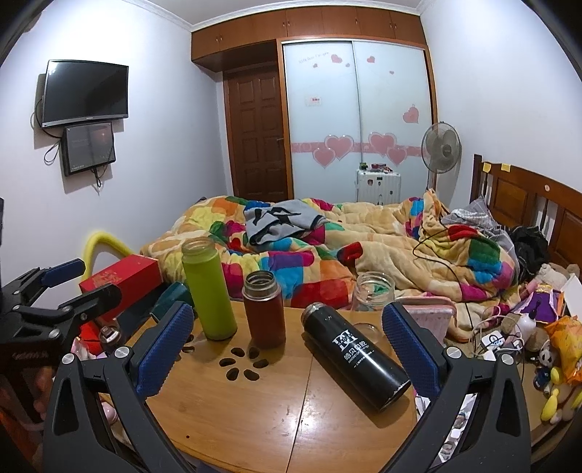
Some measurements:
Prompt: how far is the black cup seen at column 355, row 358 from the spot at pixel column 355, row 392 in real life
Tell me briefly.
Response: About 0.06 metres, straight-line.

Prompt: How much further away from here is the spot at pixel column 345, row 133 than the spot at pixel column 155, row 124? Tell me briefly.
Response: Roughly 0.45 metres farther from the camera.

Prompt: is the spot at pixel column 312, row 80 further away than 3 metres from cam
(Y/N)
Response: N

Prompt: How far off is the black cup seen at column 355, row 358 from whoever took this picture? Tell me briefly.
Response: Its depth is about 0.26 metres.

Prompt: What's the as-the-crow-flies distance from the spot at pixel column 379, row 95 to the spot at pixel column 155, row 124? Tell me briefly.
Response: About 2.08 metres apart.

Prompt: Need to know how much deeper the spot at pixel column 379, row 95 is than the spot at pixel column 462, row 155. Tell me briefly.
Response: About 0.37 metres.

